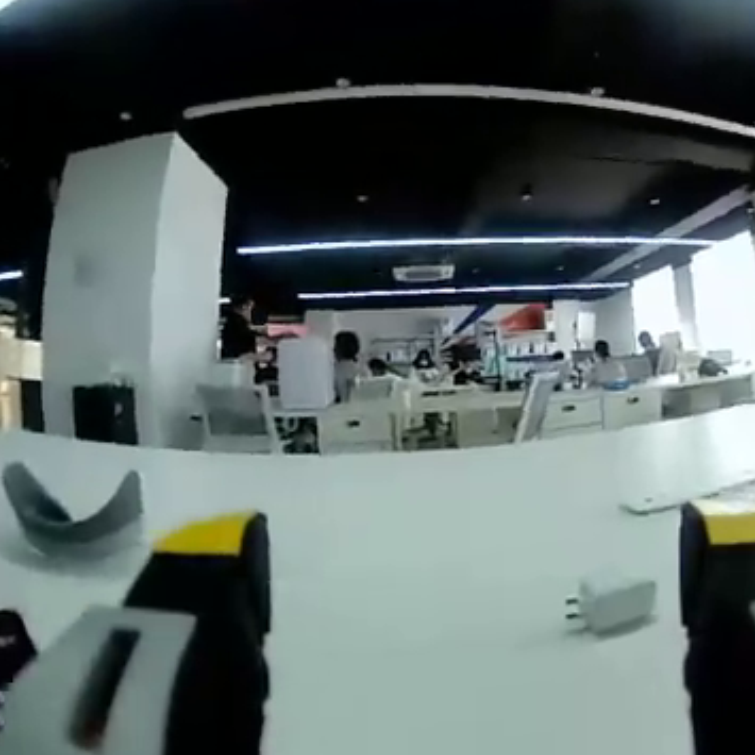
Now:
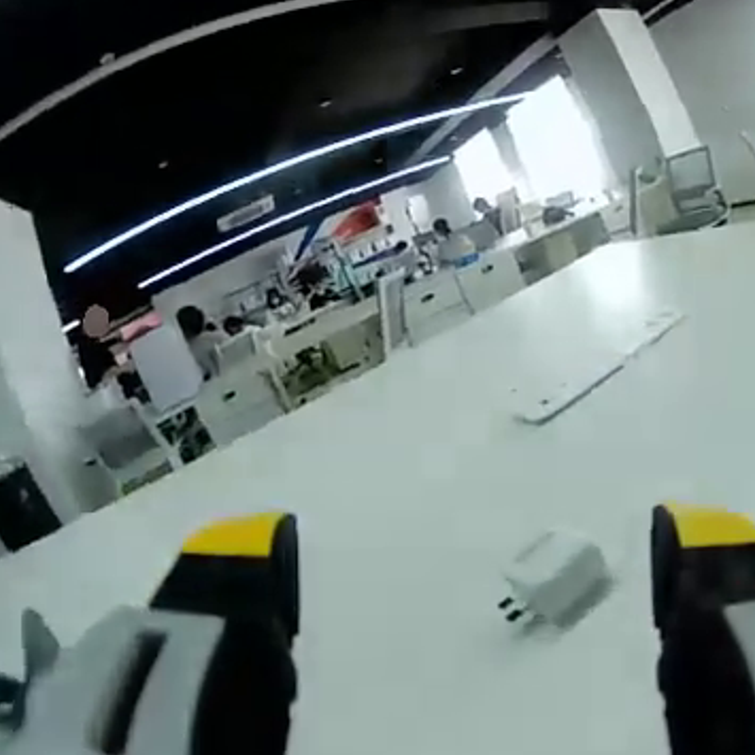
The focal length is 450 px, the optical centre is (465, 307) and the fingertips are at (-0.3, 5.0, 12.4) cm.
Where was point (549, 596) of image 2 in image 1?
[603, 611]
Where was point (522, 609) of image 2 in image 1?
[579, 614]
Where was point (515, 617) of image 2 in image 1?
[573, 618]
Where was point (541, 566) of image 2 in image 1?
[606, 581]
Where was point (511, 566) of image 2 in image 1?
[586, 577]
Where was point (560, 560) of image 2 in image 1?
[622, 582]
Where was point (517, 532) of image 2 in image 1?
[592, 567]
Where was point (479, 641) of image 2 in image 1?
[534, 630]
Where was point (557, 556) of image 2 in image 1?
[621, 579]
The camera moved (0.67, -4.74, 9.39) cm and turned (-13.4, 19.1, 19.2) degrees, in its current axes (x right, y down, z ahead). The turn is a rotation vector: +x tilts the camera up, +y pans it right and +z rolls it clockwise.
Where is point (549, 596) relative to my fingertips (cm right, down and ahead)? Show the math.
Match in image 1: (603, 611)
Lens distortion: significant, but it mostly cancels in the depth
Without the rotation = (603, 611) rotated by (13.4, -19.1, -19.2) degrees = (505, 436)
Shift in y = 436 - 596 = -160 px
Pixels from centre = 436 - 307 = 129 px
Depth = (focal length * move down - pixels from centre * move ahead) / shift = (450 * (-4.74) - 129 * 9.39) / (-160) = (-2133 - 1211.31) / (-160) = -3344.31 / (-160) = 20.9 cm
Right of the camera ≈ 4.6 cm
Down from the camera ≈ 16.0 cm
Offset = (right, down, depth) - fingertips = (4.6, 16.0, 20.9) - (-0.3, 5.0, 12.4) = (4.9, 11.0, 8.5) cm
Between the fingers? no
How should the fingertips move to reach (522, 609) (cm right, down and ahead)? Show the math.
Match in image 1: (579, 614)
Lens distortion: significant, but it mostly cancels in the depth
Without the rotation = (579, 614) rotated by (13.4, -19.1, -19.2) degrees = (488, 447)
Shift in y = 447 - 609 = -162 px
Pixels from centre = 447 - 307 = 140 px
Depth = (focal length * move down - pixels from centre * move ahead) / shift = (450 * (-4.74) - 140 * 9.39) / (-162) = (-2133 - 1314.6) / (-162) = -3447.6 / (-162) = 21.3 cm
Right of the camera ≈ 3.2 cm
Down from the camera ≈ 17.2 cm
Offset = (right, down, depth) - fingertips = (3.2, 17.2, 21.3) - (-0.3, 5.0, 12.4) = (3.5, 12.2, 8.9) cm
Between the fingers? no
